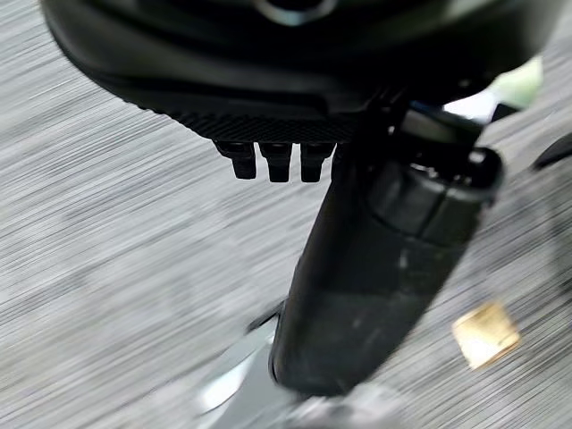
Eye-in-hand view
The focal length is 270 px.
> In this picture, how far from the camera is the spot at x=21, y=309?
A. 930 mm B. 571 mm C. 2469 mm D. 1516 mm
B.
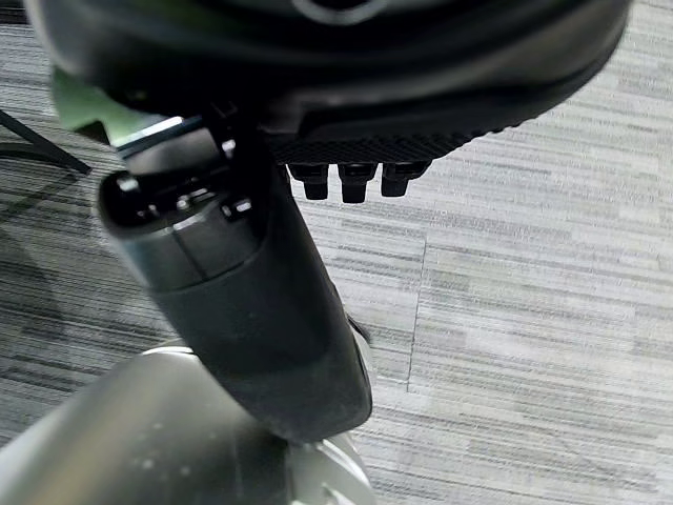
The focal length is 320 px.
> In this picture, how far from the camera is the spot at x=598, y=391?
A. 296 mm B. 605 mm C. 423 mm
B.
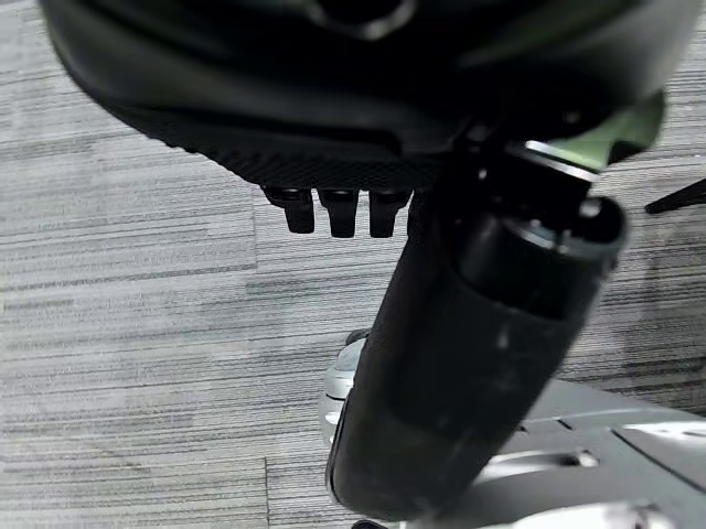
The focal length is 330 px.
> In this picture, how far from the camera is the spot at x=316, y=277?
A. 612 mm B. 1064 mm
A.
